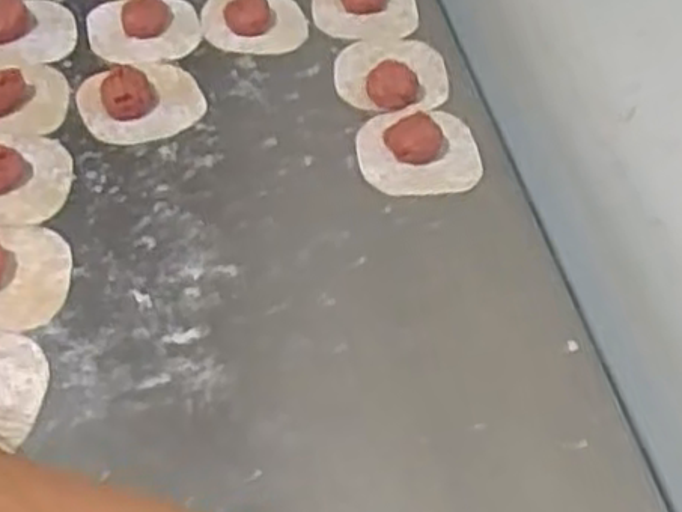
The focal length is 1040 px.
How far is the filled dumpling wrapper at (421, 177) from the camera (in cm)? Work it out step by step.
Edges: (356, 155), (480, 155)
Physical span ≈ 8.5 cm
Apparent span = 480 - 356 = 124 px
Depth = focal length * physical span / apparent span = 1040 * 8.5 / 124 = 71.3 cm
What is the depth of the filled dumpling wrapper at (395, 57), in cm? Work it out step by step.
Edges: (333, 79), (447, 72)
Physical span ≈ 8.4 cm
Apparent span = sqrt((447 - 333)^2 + (79 - 72)^2) = 114 px
Depth = focal length * physical span / apparent span = 1040 * 8.4 / 114 = 76.6 cm
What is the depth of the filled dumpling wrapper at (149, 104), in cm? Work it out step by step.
Edges: (78, 113), (202, 93)
Physical span ≈ 8.9 cm
Apparent span = sqrt((202 - 78)^2 + (113 - 93)^2) = 126 px
Depth = focal length * physical span / apparent span = 1040 * 8.9 / 126 = 73.5 cm
